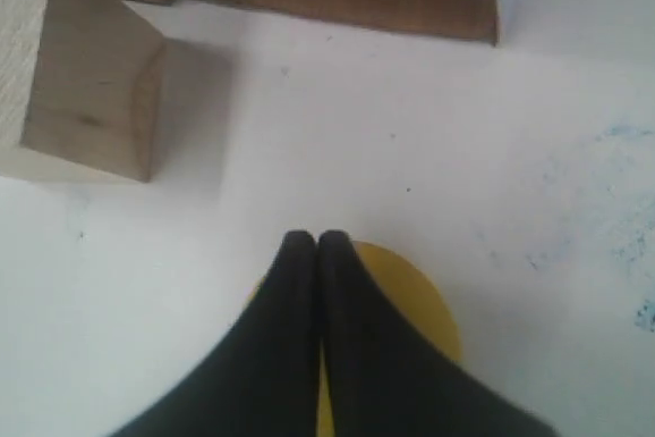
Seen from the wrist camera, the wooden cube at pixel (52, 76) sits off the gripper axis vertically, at 3.6 centimetres up.
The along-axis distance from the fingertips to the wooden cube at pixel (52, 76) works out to 7.0 centimetres.
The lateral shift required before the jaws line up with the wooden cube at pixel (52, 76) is 7.8 centimetres left.
